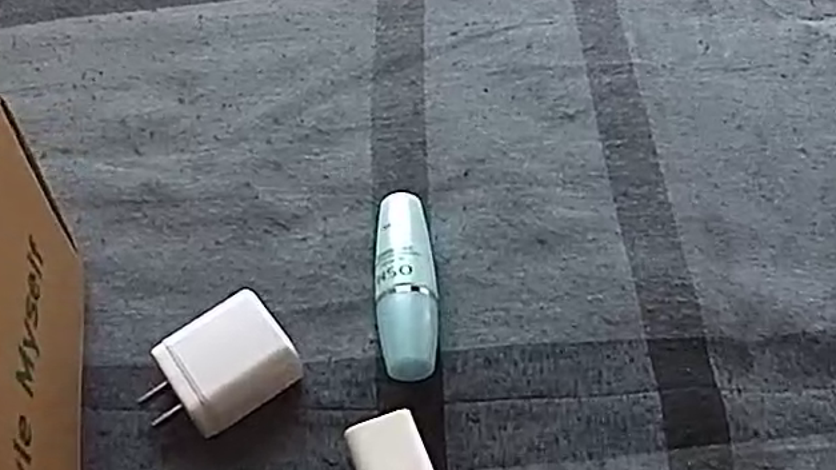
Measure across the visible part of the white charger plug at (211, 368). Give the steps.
Physical size ≈ 4.5 cm
Edge pixels: (184, 326), (243, 417)
Size in pixels = sqrt((243 - 184)^2 + (417 - 326)^2) = 108 px
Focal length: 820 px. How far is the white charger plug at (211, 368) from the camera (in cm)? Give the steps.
Depth = focal length * physical size / size in pixels = 820 * 4.5 / 108 = 34.2 cm
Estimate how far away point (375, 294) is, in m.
0.363
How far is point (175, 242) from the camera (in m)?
0.376
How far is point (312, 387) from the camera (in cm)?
34.3
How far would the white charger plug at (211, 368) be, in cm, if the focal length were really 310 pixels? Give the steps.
Depth = focal length * physical size / size in pixels = 310 * 4.5 / 108 = 12.9 cm
